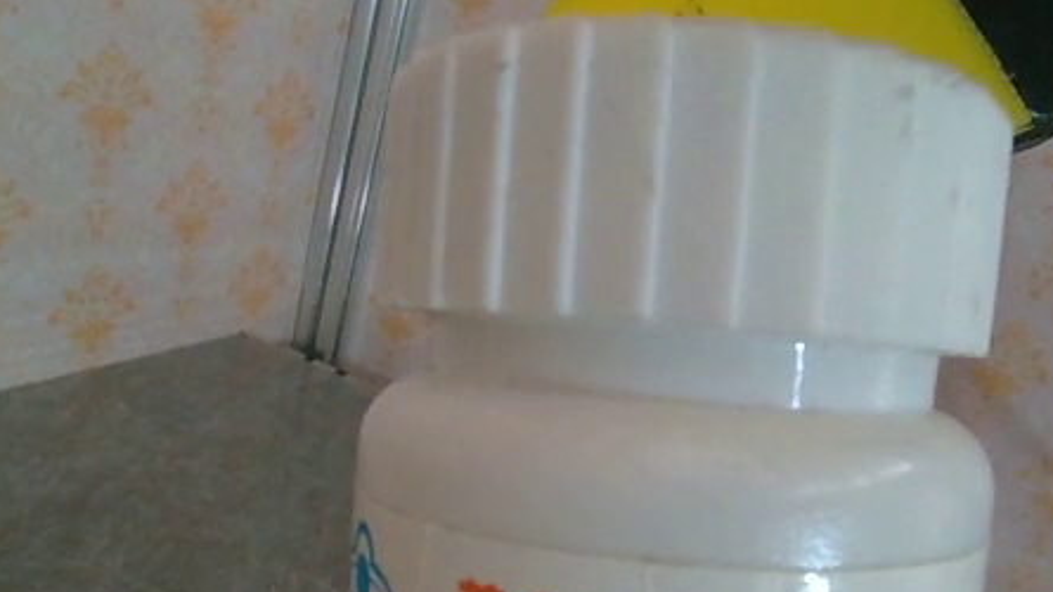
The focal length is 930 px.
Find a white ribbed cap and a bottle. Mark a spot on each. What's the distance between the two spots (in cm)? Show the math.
White ribbed cap: at (699, 174), depth ≈ 4.6 cm
Bottle: at (673, 515), depth ≈ 4.7 cm
Offset across the image ≈ 1.7 cm
Depth offset = 4.7 - 4.6 = 0.1 cm
Straight-line distance = √(offset across the image² + depth offset²) = √(1.7² + 0.1²) = 1.7 cm
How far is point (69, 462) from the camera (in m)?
0.461
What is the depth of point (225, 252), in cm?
63.1
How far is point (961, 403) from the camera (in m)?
0.606
